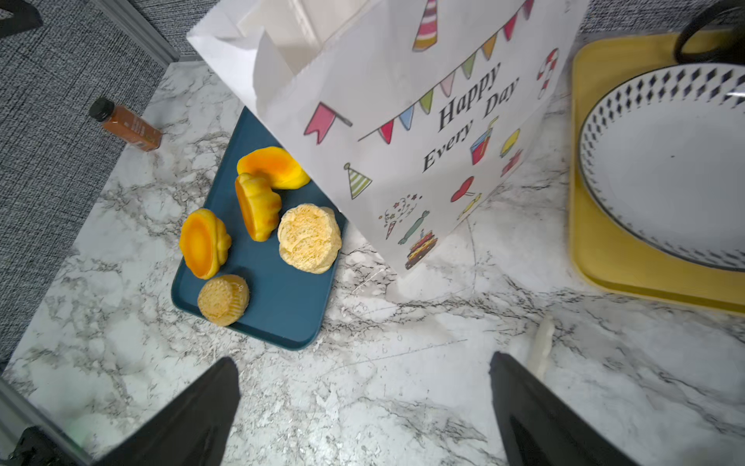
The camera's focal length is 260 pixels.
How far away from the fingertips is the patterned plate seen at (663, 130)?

41.8cm

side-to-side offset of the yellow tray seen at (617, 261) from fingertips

right 26.3cm

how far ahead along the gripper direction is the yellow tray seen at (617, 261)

16.7cm

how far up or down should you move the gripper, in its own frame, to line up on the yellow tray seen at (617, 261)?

down 6.4cm

